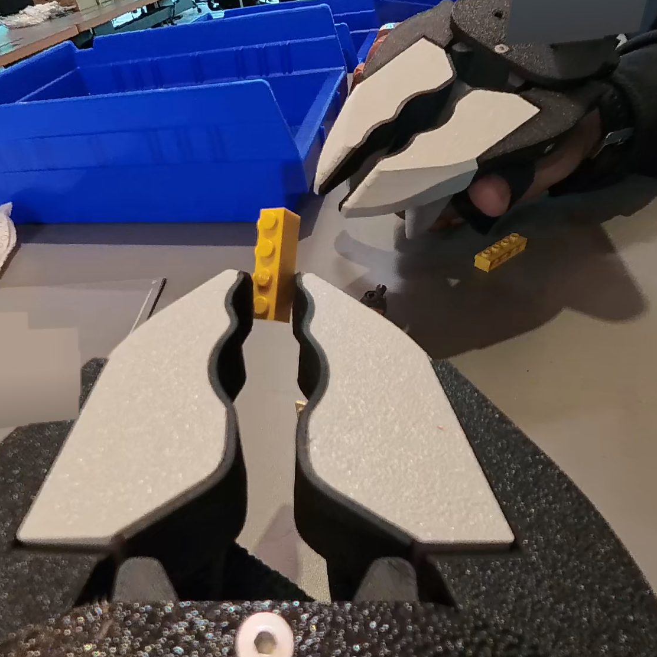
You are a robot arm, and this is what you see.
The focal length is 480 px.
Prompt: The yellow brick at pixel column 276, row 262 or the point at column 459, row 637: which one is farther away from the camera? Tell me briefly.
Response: Probably the yellow brick at pixel column 276, row 262.

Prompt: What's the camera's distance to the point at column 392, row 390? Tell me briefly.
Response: Roughly 8.9 cm.

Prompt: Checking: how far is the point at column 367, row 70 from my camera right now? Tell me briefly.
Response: 21.7 cm from the camera.

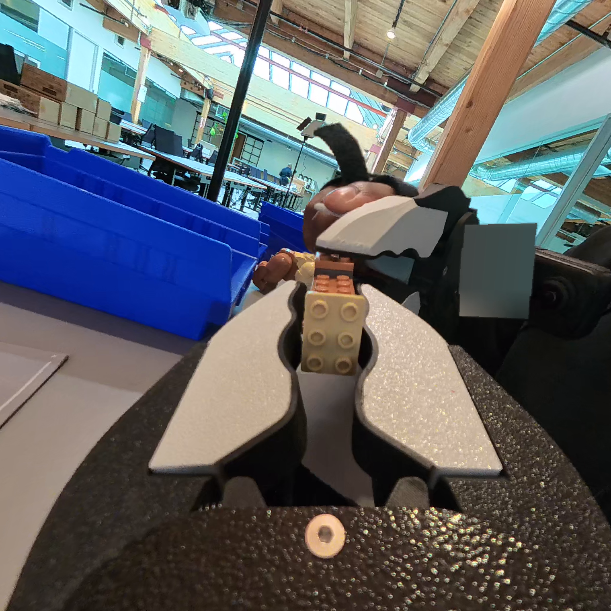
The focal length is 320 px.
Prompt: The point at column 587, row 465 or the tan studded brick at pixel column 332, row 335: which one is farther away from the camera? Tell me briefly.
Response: Probably the point at column 587, row 465.

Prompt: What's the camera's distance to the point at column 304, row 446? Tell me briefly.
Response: Roughly 7.9 cm.

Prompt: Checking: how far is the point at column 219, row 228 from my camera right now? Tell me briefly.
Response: 47.1 cm from the camera.

